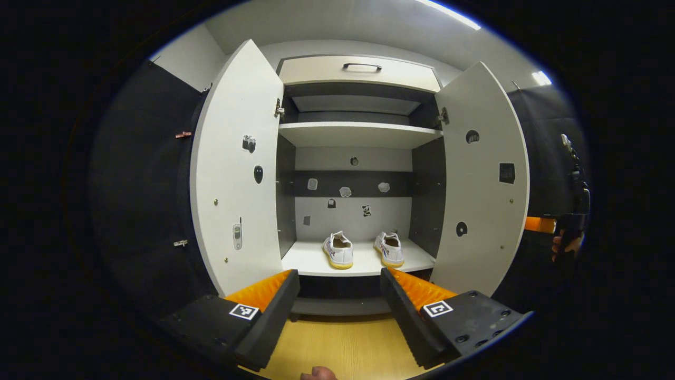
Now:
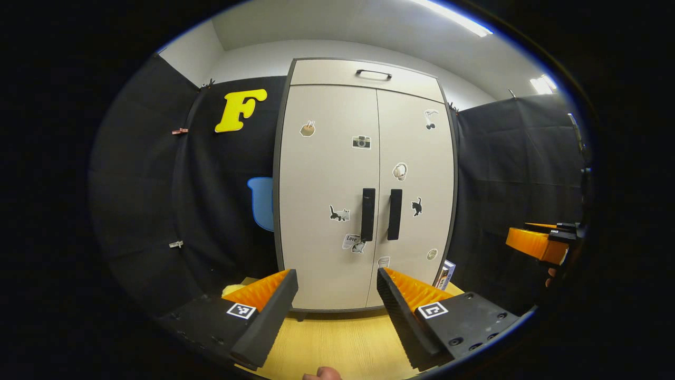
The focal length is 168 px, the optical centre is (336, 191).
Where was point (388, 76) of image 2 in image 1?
[377, 68]
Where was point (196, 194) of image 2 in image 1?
hidden
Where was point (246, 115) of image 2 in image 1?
hidden
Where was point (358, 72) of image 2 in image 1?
[345, 65]
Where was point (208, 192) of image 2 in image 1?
hidden
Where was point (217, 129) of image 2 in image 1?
hidden
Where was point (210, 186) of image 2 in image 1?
hidden
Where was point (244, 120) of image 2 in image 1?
hidden
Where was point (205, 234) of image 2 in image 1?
hidden
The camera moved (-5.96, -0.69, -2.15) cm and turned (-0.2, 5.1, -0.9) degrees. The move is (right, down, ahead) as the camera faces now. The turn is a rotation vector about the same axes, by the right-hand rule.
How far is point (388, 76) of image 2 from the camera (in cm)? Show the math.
In image 1: (377, 68)
Lens distortion: too large to triangulate
Depth: about 40.1 cm
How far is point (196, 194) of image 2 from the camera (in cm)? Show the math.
In image 1: hidden, so can't triangulate
Depth: about 70.0 cm
